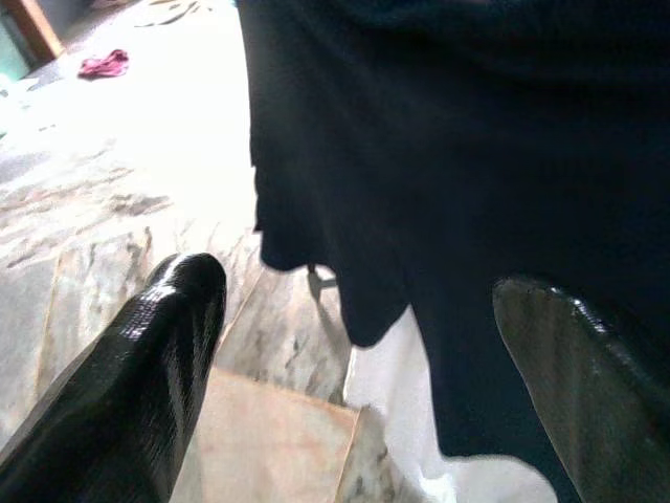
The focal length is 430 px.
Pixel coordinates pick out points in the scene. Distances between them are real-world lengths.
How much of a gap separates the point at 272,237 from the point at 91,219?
2.861 feet

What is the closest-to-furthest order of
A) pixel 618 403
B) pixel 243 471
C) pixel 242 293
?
pixel 618 403 < pixel 243 471 < pixel 242 293

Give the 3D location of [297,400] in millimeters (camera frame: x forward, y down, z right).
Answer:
(747, 264, -70)

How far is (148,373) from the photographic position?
0.199ft

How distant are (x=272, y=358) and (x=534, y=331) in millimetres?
757

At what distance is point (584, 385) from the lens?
0.232ft

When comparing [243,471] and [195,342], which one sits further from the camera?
[243,471]

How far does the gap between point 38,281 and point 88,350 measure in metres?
1.118

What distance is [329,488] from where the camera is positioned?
2.159ft

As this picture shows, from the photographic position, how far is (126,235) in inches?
40.99

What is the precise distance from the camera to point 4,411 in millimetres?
780

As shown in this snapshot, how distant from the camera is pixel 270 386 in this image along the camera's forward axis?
2.518 ft

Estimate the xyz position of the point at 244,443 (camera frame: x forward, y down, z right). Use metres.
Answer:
(0.708, 0.323, -0.156)

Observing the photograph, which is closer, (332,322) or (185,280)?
(185,280)

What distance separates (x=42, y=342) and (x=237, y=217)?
483 millimetres

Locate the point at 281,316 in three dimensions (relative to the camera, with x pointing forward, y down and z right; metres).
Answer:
(0.855, 0.133, -0.114)

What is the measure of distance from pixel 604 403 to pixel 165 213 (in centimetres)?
112.7

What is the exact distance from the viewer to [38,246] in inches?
41.15

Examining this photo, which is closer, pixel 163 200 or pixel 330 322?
pixel 330 322

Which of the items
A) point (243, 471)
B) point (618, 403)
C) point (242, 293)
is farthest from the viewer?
point (242, 293)

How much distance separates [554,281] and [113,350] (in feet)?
0.254

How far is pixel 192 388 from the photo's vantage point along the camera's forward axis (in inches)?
3.08

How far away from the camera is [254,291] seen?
0.898 meters
